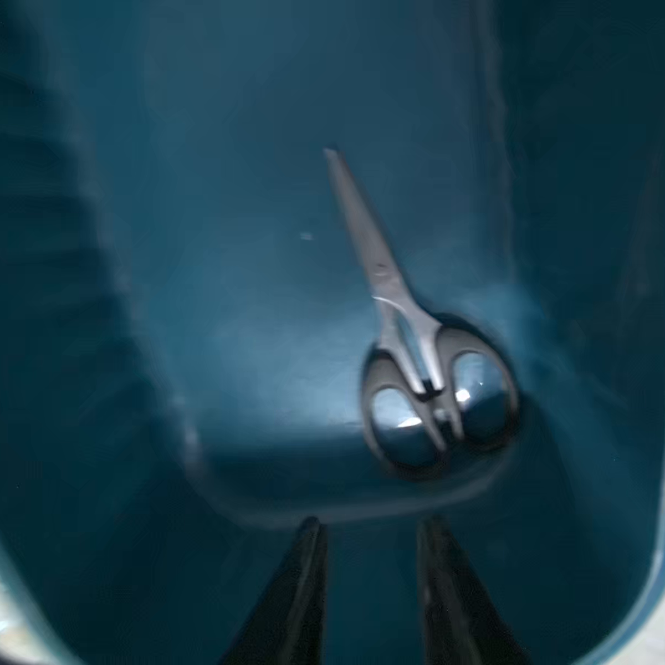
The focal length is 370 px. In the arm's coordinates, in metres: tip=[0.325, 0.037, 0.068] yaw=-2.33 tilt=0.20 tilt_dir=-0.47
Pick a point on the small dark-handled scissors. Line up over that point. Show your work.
Small dark-handled scissors: pixel (390, 370)
Spot straight below the gripper: (362, 423)
Error right in the image ≈ 0.011 m
Error up in the image ≈ 0.022 m
Image right, in the arm's axes = (cos(yaw), sin(yaw)) = (cos(-2.33), sin(-2.33)) = (-0.688, -0.725)
Image up, in the arm's axes = (-sin(yaw), cos(yaw)) = (0.725, -0.688)
Move = error right × image right + error up × image up = 0.011 × (-0.688, -0.725) + 0.022 × (0.725, -0.688) = (0.008, -0.023) m
Target = tip + move = (0.325, 0.037) + (0.008, -0.023) = (0.333, 0.014) m
Distance to move = √(0.008² + (-0.023)²) = 0.024 m
Lined up to begin with (within 0.02 m)? 0.024 ≥ 0.02, so no
